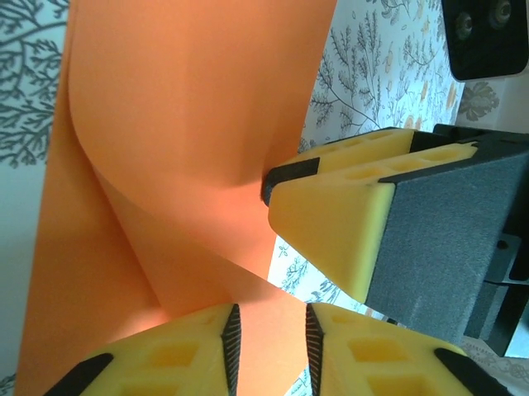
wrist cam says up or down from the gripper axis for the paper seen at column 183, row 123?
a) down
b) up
b
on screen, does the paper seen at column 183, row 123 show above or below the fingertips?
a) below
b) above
b
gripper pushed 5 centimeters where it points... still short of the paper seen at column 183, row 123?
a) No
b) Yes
a
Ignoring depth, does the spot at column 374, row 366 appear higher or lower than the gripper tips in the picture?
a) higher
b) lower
b
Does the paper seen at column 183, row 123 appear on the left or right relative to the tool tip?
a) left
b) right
a
